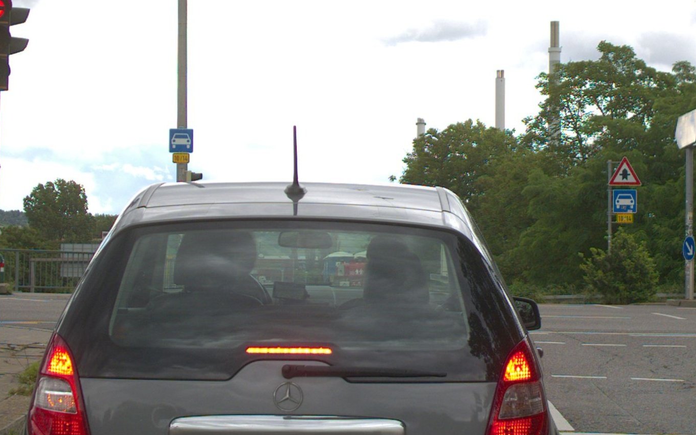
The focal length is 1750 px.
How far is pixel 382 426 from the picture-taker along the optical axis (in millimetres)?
5065

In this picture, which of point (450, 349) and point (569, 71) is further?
point (569, 71)

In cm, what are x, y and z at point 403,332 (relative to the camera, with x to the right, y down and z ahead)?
(18, 37, 559)

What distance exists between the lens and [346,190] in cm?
606

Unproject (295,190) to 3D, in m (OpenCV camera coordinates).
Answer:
(-0.18, -0.09, 6.15)

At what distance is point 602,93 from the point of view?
7251 cm

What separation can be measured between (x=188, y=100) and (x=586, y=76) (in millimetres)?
34617

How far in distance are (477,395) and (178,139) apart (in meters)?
38.8

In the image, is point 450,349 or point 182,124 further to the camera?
point 182,124

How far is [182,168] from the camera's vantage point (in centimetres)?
4356

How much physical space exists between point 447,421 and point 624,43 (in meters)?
70.4

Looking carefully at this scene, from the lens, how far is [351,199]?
5.54m

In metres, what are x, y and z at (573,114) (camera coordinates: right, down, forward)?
(9.69, -4.38, 74.96)

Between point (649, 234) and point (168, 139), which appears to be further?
point (649, 234)

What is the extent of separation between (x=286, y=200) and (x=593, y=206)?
56.3 m

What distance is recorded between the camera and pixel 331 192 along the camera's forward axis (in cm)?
642

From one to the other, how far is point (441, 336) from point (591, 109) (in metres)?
69.4

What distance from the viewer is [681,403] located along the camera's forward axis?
13798 millimetres

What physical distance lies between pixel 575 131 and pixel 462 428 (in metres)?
70.7

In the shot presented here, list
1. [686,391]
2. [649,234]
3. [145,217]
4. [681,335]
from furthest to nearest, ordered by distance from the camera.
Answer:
[649,234] > [681,335] > [686,391] > [145,217]

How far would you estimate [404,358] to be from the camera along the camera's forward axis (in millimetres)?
5441

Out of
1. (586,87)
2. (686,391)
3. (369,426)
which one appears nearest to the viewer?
(369,426)

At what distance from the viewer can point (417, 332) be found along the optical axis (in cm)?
549
